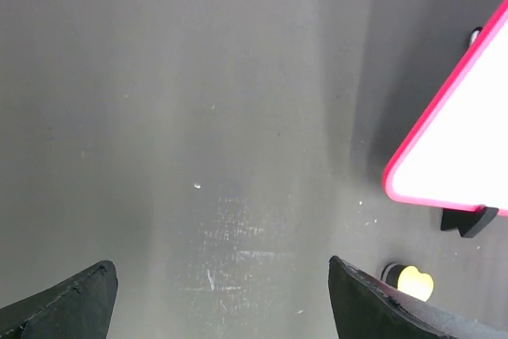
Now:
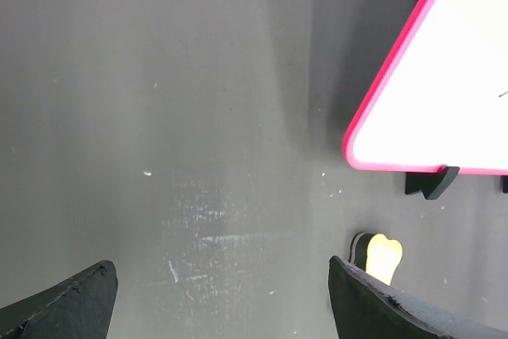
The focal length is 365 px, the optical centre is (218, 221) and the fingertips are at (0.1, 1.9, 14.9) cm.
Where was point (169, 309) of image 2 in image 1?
[202, 315]
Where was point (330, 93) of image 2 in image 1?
[375, 126]
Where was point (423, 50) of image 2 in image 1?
[471, 93]
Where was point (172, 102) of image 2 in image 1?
[224, 123]
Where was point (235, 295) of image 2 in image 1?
[265, 309]
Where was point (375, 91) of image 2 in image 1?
[420, 127]
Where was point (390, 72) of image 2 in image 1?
[436, 110]
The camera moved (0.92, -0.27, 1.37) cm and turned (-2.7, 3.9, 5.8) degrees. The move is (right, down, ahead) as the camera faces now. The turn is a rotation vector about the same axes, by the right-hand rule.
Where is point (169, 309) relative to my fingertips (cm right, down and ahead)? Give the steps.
Match in image 1: (202, 315)
Lens distortion: small
Corrected for the turn = (202, 315) rotated by (2.7, -3.9, -5.8) degrees = (186, 300)
Disparity in x = 186 - 169 = 17 px
Pixels from centre = 186 - 218 = -32 px
Depth = (focal length · move right - pixels from centre · move ahead) / disparity = (365 · 0.92 - (-32) · 1.37) / 17 = (335.8 - (-43.84)) / 17 = 379.64 / 17 = 22.3 cm
Right of the camera = (x - centre x) · depth / focal length = (169 - 218) · 22.3 / 365 = -3.0 cm
Down from the camera = (y - centre y) · depth / focal length = (309 - 221) · 22.3 / 365 = 5.4 cm
Offset = (right, down, depth) - fingertips = (-3.0, 5.4, 22.3) - (0.1, 1.9, 14.9) = (-3.1, 3.5, 7.4) cm
If I closed now, would that point be between the fingertips? no
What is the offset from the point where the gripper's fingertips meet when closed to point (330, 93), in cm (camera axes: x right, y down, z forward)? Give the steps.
Match in image 1: (375, 126)
Lens distortion: small
Corrected for the turn = (375, 126) rotated by (2.7, -3.9, -5.8) degrees = (337, 96)
Disparity in x = 337 - 330 = 7 px, too small to triangulate
Depth by eye ≈ 25.9 cm
Right of the camera = (x - centre x) · depth / focal length = (330 - 218) · 25.9 / 365 = 7.9 cm
Down from the camera = (y - centre y) · depth / focal length = (93 - 221) · 25.9 / 365 = -9.1 cm
Offset = (right, down, depth) - fingertips = (7.9, -9.1, 25.9) - (0.1, 1.9, 14.9) = (7.8, -11.0, 11.0) cm
If I closed now, would that point be between the fingertips? no
